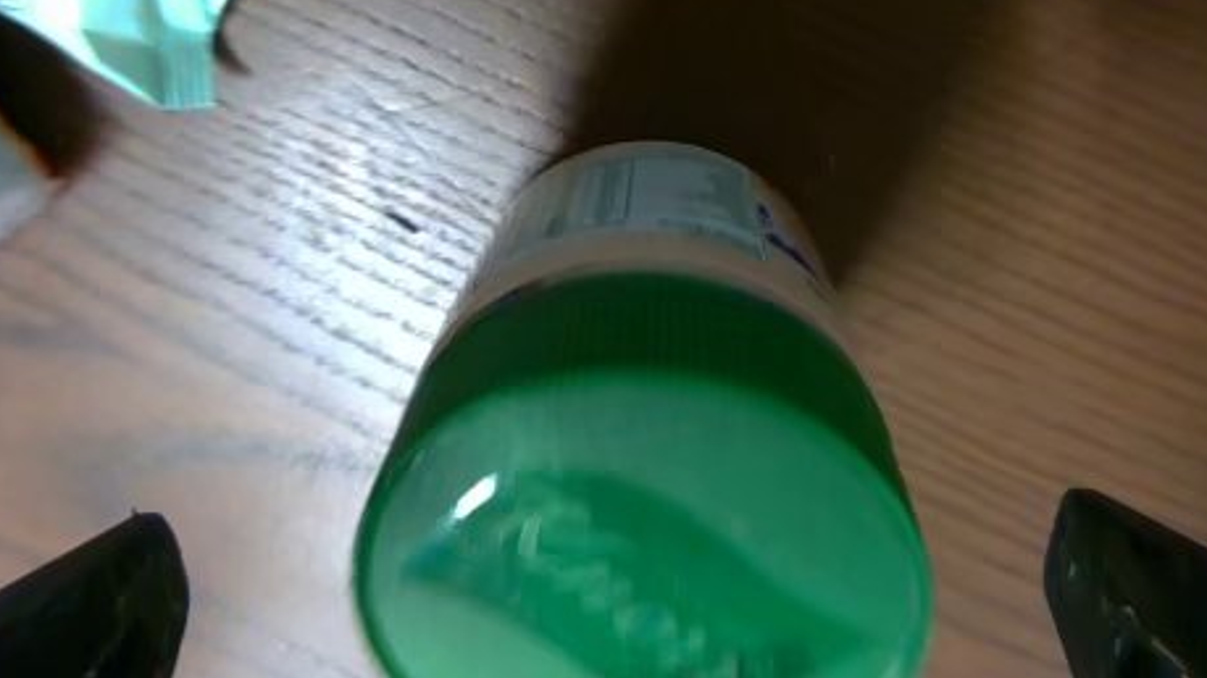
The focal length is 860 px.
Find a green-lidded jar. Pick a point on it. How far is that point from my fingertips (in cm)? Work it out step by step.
Where the fingertips would meet: at (595, 580), depth ≈ 9.5 cm
Green-lidded jar: at (642, 574), depth ≈ 9.2 cm
Ahead = object depth − fingertip depth = 9.2 − 9.5 = -0.3 cm
Right of the fingertips ≈ 0.5 cm
Down from the fingertips ≈ -0.2 cm
Straight-line distance = √(ahead² + right² + down²) = √((-0.3)² + 0.5² + (-0.2)²) = 0.6 cm
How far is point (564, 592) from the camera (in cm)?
9.3
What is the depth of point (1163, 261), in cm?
16.2
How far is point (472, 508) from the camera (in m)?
0.090
